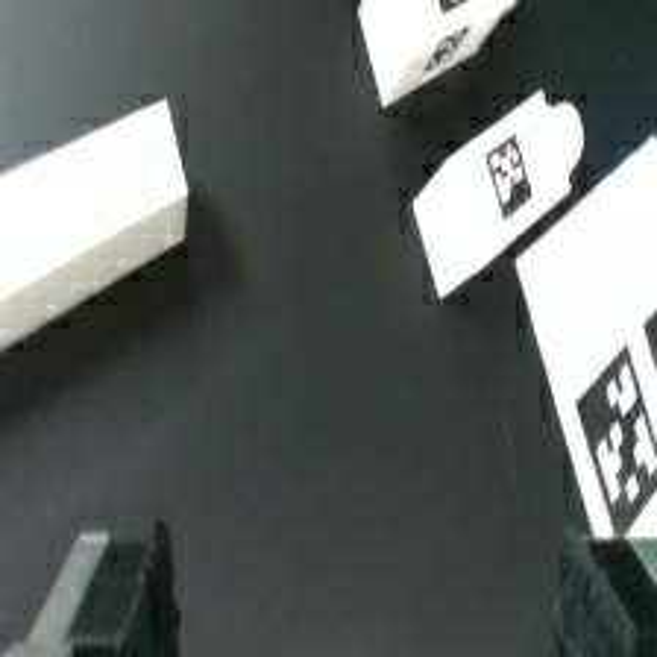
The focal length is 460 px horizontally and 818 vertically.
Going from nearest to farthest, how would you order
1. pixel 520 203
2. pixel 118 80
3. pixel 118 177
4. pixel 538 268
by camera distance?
pixel 118 177 < pixel 118 80 < pixel 520 203 < pixel 538 268

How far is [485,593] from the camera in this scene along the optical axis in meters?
0.218

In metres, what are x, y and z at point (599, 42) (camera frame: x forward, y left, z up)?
(0.294, -0.169, 0.100)

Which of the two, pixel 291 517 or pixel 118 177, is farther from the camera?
pixel 291 517

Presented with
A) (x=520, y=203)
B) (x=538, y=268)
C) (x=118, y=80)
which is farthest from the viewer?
(x=538, y=268)

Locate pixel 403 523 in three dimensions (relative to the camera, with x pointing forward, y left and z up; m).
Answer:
(0.209, -0.032, -0.051)

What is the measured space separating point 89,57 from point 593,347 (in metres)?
0.262

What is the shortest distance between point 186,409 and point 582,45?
26.3 cm

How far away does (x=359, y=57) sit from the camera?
0.231 meters

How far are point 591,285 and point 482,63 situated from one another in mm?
94

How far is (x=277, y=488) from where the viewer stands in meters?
0.192

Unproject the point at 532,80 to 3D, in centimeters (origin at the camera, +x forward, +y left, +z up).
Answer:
(26.9, -11.5, 7.9)

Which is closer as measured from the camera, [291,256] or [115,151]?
[115,151]

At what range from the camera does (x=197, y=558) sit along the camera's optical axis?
17.8cm

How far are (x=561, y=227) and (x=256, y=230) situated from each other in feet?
0.567

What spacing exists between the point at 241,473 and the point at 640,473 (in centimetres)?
22.0

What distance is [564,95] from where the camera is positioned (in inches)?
10.90

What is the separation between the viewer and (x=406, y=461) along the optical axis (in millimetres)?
213

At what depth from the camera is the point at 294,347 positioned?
202 mm

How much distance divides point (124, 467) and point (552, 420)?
0.205m

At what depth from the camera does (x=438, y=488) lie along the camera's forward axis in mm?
217

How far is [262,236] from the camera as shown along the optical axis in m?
0.203

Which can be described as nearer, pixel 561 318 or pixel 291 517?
pixel 291 517
